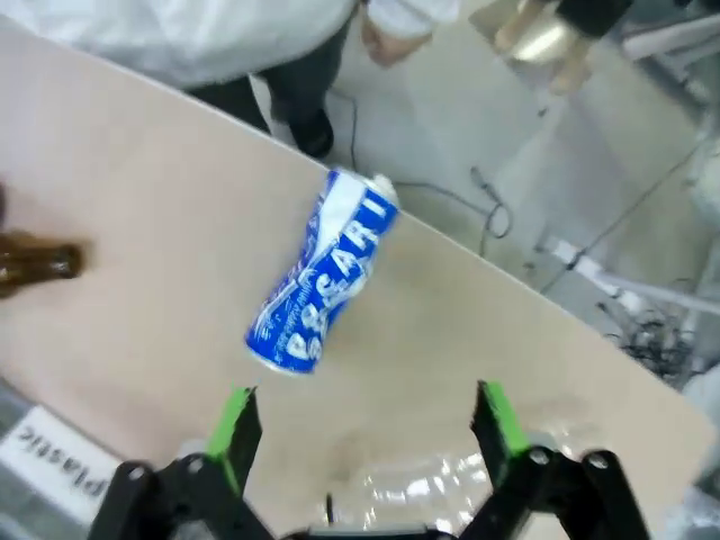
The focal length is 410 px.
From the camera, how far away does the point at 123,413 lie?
11.62 inches

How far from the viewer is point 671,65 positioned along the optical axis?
3.660 ft

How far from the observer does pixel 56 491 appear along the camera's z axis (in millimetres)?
231

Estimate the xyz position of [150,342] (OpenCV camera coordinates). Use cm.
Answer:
(-16.7, 5.1, 28.9)

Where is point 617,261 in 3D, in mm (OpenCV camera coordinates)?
(882, -57, 1202)

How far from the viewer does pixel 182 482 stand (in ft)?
0.293

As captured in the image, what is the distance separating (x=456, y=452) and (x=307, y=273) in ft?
0.647

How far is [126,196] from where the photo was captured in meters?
0.276

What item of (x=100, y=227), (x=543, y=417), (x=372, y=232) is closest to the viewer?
(x=372, y=232)

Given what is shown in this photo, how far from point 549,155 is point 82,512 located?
1358mm

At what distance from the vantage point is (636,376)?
1.023 ft

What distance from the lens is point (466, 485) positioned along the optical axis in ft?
1.033

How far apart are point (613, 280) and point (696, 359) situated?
26.14 inches

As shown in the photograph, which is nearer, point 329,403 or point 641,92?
point 329,403

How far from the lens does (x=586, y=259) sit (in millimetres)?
1196

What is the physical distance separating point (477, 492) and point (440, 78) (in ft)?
3.698

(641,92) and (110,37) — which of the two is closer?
(110,37)

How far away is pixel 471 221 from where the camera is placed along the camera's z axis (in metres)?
1.165

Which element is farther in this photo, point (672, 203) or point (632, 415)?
point (672, 203)

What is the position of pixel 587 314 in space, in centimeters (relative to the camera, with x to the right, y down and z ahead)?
(76.8, 12.3, 122.0)

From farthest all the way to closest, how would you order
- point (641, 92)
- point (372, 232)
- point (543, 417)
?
point (641, 92)
point (543, 417)
point (372, 232)

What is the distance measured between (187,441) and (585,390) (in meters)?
0.346

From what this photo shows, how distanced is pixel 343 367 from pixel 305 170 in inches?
5.78
